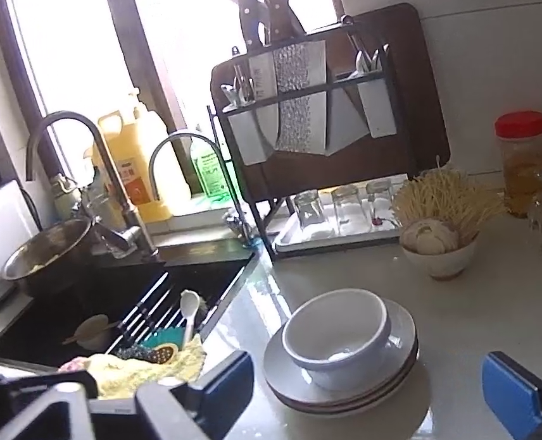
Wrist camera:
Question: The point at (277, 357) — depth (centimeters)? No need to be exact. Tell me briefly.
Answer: The point at (277, 357) has a depth from the camera of 54 cm.

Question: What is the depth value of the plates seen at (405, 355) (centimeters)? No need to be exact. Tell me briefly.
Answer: In camera coordinates, the plates seen at (405, 355) has a depth of 46 cm.

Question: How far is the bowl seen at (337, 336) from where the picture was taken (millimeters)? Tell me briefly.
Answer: The bowl seen at (337, 336) is at a depth of 544 mm.

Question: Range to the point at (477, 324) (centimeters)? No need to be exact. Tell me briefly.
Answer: The point at (477, 324) has a depth from the camera of 54 cm.

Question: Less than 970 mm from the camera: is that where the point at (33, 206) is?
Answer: no

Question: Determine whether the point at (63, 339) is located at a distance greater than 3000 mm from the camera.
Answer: no

